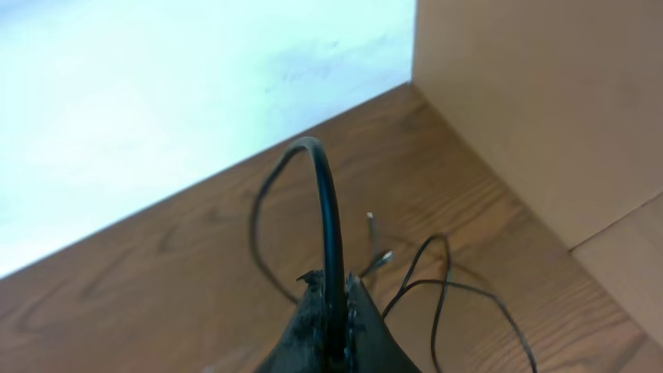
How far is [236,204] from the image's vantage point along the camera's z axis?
59.6 cm

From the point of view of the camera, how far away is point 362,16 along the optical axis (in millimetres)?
519

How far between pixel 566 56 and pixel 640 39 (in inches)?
2.81

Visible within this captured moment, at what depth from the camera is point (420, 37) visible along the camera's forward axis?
0.58 m

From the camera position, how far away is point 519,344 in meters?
0.44

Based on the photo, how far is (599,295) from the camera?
45.3cm

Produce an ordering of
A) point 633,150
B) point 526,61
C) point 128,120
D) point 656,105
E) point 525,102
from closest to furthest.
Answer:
1. point 656,105
2. point 633,150
3. point 526,61
4. point 525,102
5. point 128,120

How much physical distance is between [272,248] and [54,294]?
376 mm

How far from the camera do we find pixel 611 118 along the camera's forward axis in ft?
1.12

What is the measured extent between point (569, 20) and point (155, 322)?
2.152 feet

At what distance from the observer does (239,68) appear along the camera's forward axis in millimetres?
489

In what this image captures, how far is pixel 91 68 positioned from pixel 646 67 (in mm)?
572

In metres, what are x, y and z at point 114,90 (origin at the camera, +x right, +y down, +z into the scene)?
(-0.275, -0.121, 0.428)

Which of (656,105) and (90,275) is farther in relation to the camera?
(90,275)

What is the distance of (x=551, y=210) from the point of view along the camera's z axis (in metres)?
0.48

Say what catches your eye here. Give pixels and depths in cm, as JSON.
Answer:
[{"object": "tan wall panel", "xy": [539, 104], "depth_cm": 41.7}]

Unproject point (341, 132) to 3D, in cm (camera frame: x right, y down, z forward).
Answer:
(2.5, -10.1, 64.4)

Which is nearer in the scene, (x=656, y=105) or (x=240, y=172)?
(x=656, y=105)
